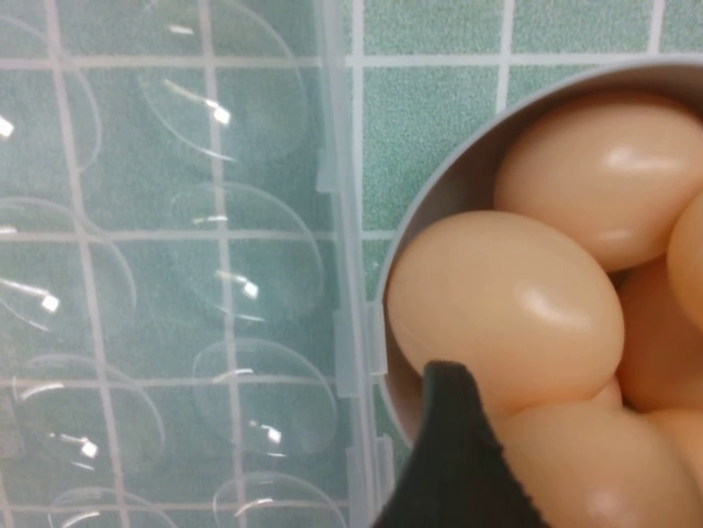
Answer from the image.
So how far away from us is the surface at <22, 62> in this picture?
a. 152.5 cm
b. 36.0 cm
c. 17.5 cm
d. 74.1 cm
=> c.
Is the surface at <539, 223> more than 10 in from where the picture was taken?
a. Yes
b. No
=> b.
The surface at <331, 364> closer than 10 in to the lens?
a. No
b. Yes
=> b.
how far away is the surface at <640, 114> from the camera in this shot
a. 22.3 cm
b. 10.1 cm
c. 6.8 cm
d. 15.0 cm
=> d.
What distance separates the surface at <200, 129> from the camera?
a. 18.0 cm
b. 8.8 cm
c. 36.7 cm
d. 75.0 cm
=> a.
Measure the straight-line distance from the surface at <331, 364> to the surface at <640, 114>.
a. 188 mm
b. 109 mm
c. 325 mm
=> b.
